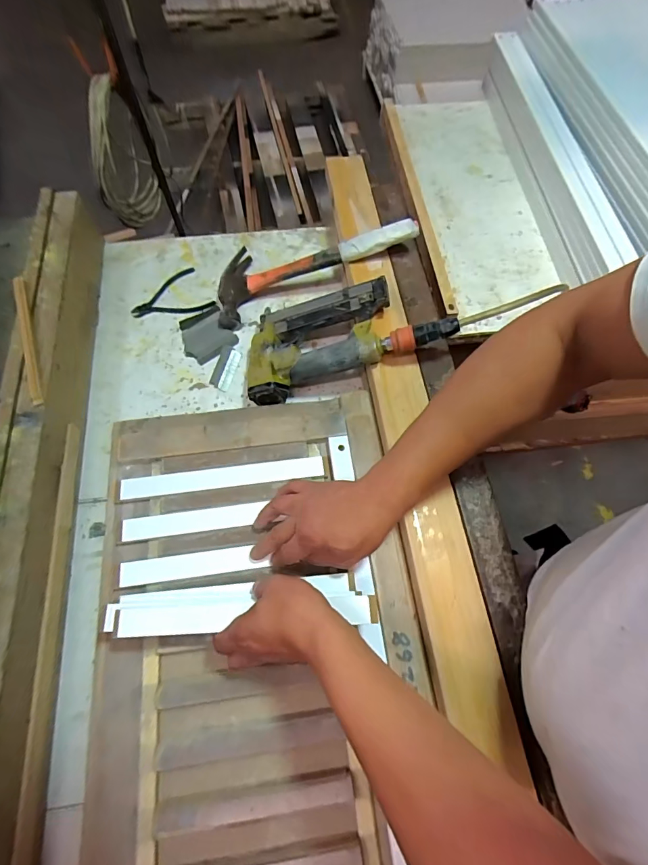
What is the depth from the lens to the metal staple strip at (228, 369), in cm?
58.1
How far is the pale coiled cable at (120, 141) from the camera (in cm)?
84.4
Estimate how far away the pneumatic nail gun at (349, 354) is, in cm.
54.5
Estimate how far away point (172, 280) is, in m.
0.622
